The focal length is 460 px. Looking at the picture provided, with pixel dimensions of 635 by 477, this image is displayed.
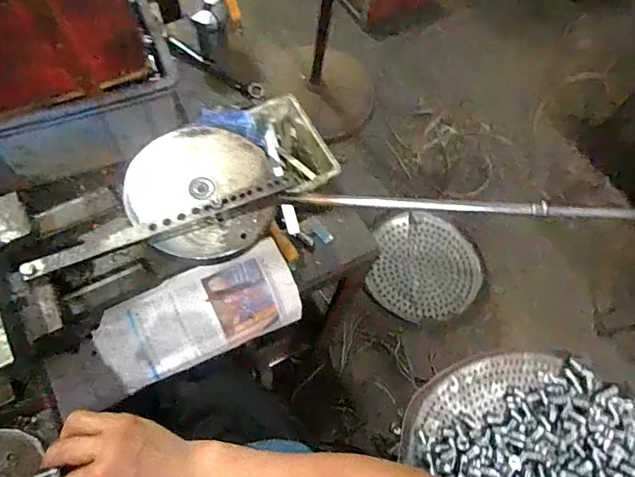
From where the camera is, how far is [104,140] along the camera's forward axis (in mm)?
697

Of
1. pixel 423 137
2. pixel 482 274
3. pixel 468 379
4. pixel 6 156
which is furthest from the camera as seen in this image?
pixel 423 137

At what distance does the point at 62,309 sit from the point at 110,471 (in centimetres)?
26.2

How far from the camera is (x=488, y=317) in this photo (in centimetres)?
148.2

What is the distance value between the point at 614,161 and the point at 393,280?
100.6 centimetres

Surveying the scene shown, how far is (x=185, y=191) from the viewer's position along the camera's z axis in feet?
1.916

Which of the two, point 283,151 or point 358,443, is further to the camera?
point 358,443

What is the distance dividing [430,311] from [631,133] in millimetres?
1023

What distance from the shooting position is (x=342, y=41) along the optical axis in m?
1.880

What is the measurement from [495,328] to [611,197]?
67.5 cm

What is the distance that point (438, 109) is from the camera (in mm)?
1803

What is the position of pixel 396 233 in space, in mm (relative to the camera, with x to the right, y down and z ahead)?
(263, -13, 1582)

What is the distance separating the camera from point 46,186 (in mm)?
680

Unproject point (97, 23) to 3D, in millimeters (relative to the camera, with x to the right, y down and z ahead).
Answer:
(-284, -275, 587)

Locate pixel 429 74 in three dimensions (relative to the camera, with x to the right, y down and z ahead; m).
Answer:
(0.453, -0.672, 2.000)

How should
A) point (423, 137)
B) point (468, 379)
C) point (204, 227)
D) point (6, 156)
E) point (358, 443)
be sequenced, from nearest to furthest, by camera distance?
point (204, 227), point (6, 156), point (468, 379), point (358, 443), point (423, 137)

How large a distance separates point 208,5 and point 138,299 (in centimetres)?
50.4

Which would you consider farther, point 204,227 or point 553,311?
point 553,311

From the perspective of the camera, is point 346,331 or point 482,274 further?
point 482,274

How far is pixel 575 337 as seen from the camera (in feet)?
5.182

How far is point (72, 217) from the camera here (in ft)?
1.920

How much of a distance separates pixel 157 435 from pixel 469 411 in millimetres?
508

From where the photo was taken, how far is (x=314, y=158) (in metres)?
0.805
